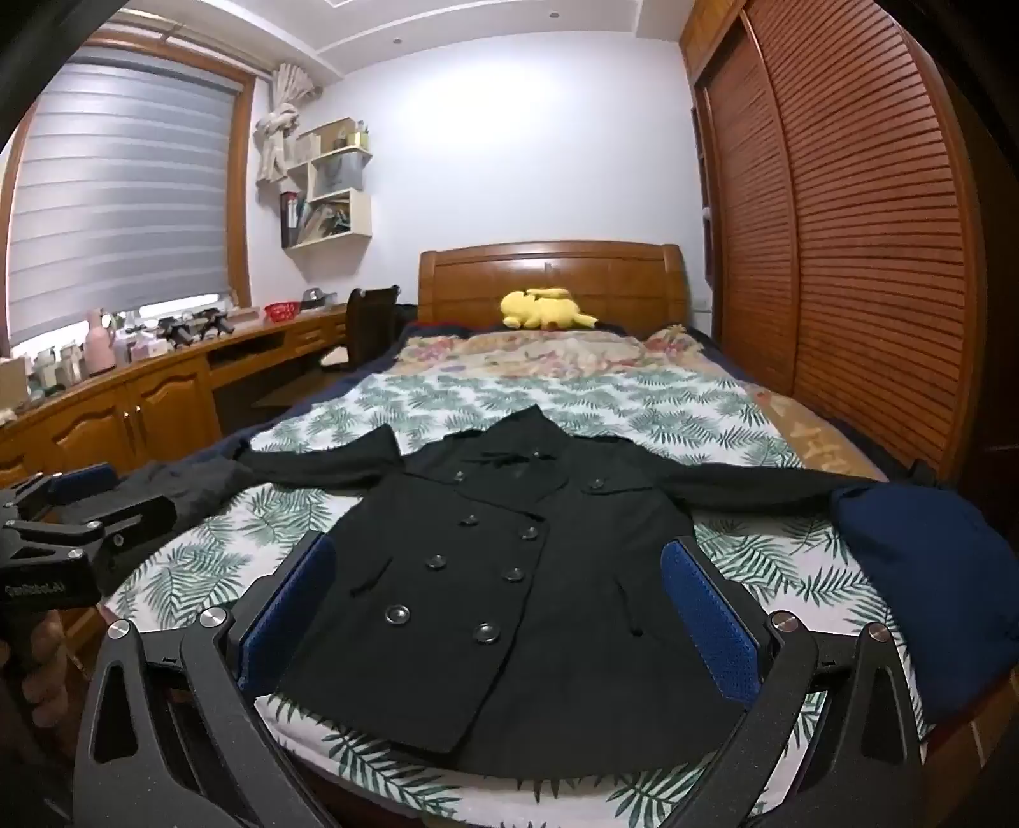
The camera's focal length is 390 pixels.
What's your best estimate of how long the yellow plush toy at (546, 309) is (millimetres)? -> 381 mm.
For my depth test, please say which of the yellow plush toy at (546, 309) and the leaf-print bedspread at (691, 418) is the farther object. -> The yellow plush toy.
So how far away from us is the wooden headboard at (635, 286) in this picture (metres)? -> 1.879 m.
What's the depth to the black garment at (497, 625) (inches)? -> 12.6 in.
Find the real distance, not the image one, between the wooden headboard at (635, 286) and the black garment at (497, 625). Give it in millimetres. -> 1932 mm.
